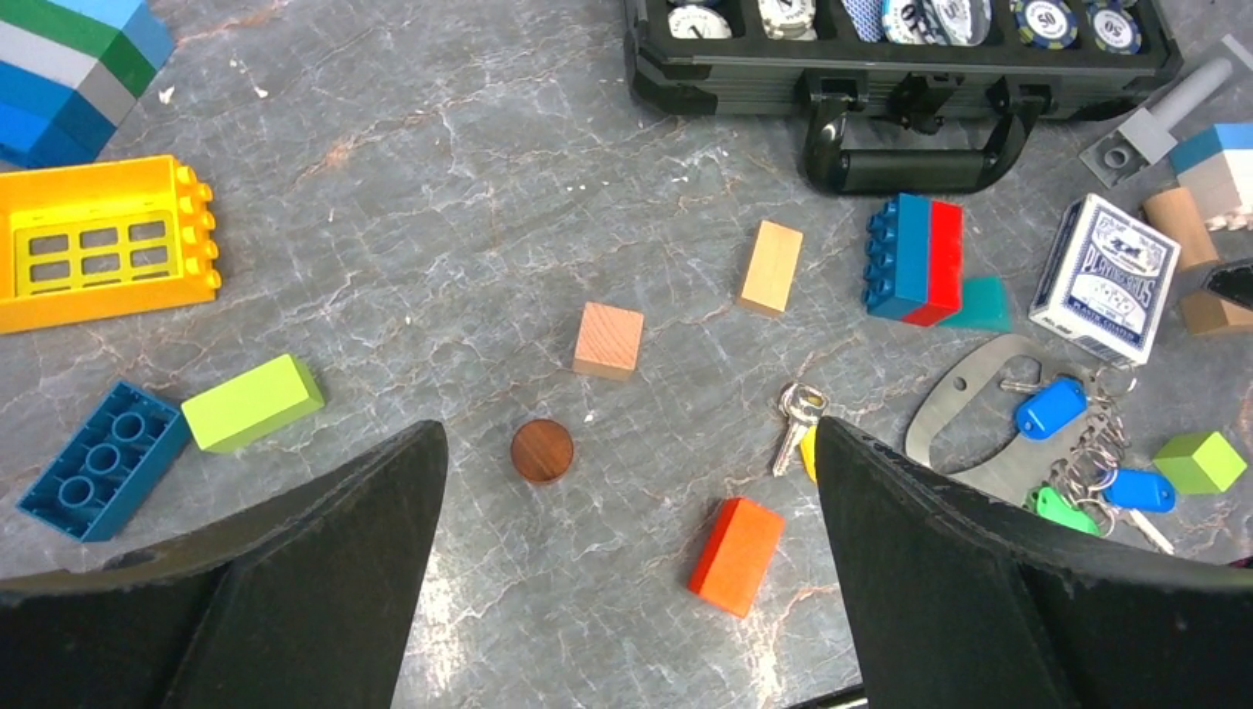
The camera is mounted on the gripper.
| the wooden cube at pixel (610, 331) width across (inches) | 1.2 |
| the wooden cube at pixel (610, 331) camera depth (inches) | 12.3 |
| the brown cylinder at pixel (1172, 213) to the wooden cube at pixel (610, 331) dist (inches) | 14.5 |
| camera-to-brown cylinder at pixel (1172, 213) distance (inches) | 15.6 |
